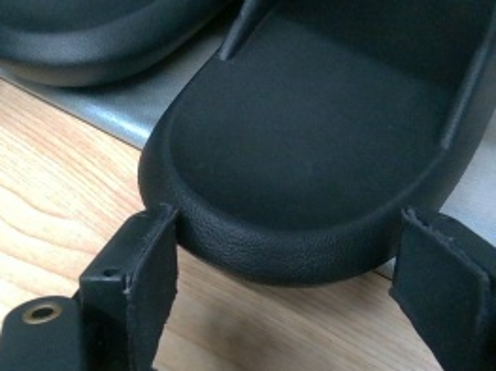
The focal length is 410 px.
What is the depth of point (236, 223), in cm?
9.5
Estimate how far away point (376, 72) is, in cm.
14.9
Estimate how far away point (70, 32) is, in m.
0.147
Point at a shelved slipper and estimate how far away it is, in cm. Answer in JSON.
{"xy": [317, 134], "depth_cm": 12.8}
